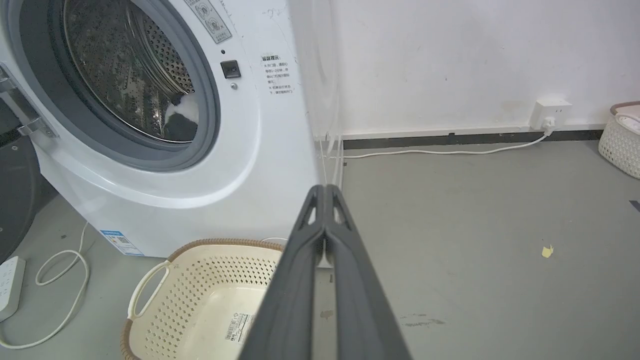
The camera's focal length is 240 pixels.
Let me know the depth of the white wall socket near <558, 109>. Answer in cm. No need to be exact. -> ~75 centimetres
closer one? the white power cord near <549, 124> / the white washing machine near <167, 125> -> The white washing machine
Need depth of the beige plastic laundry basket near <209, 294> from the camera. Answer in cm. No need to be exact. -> ~57 centimetres
